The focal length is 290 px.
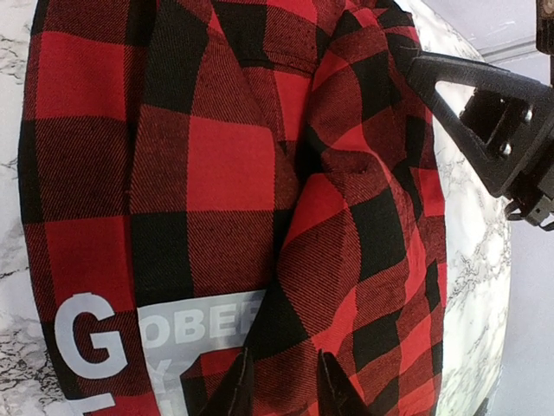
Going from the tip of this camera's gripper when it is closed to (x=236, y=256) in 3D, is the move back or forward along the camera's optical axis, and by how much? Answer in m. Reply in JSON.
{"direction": "forward", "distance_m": 0.023}

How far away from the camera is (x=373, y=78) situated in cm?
15.5

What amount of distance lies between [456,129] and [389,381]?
175 millimetres

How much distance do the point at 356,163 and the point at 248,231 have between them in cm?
5.9

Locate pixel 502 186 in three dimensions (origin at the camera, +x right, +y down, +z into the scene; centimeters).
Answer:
(11.2, -1.4, 11.9)

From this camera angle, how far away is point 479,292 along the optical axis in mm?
338

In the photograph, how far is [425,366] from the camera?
202mm

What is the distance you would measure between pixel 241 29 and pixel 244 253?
0.358 feet

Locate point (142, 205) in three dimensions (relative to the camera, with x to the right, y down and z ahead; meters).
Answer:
(-0.047, -0.003, 0.090)

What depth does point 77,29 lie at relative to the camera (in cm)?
8.2

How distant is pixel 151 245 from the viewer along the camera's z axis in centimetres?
9.4

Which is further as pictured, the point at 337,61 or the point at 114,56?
the point at 337,61

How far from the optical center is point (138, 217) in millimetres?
89

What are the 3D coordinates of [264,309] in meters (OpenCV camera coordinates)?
(-0.007, 0.038, 0.112)

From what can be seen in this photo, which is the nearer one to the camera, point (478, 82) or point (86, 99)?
point (86, 99)

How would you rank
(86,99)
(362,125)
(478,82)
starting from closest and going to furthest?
(86,99) < (478,82) < (362,125)

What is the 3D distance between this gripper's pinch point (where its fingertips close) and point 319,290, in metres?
0.03

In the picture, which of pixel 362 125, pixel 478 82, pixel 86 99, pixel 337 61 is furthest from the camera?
pixel 362 125

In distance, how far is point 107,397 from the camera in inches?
3.57

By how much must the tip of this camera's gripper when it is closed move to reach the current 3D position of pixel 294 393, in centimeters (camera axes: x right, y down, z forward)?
(0.4, 1.6, 0.6)

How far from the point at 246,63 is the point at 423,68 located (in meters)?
0.09

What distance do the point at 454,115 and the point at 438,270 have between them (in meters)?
0.13

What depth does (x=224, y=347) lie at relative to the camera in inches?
4.57

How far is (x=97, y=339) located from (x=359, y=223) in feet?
0.38

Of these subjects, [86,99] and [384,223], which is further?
[384,223]

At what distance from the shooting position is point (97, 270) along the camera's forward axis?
0.09 m

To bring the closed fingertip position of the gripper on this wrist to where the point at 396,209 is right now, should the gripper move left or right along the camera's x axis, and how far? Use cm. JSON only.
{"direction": "right", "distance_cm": 5.7}
